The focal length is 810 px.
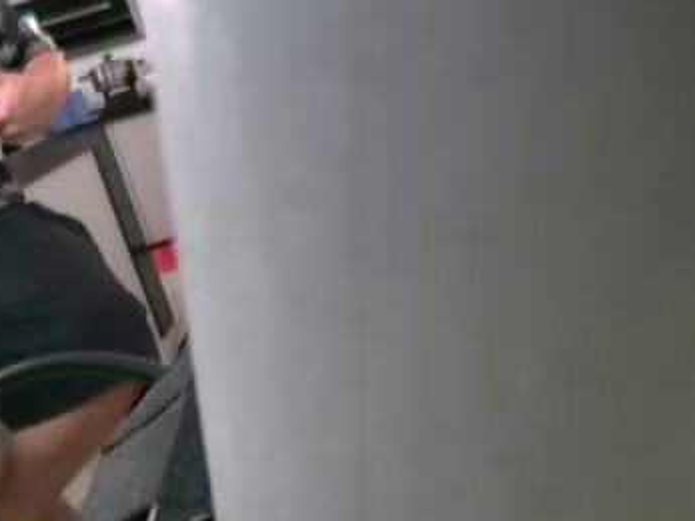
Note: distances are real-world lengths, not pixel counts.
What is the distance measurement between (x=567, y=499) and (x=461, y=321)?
15 mm

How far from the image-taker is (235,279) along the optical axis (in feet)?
0.18

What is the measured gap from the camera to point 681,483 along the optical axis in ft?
0.18

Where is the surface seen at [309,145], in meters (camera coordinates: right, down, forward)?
(-0.002, -0.007, 0.048)

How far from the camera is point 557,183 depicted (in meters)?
0.04

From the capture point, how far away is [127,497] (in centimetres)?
7.2

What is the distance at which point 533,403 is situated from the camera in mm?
51

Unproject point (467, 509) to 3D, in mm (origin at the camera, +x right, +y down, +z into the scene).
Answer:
(8, 17, 56)

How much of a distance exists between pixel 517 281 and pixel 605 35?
1.5 cm

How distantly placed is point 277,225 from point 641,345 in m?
0.02

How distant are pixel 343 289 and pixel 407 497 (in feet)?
0.05

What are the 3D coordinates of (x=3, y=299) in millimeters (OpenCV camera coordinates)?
(-434, 48, 1040)

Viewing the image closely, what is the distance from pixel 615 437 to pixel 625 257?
0.043ft

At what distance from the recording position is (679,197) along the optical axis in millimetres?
44

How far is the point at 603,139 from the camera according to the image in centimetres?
4.3

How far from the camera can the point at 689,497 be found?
55 mm

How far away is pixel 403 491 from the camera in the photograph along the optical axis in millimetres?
57
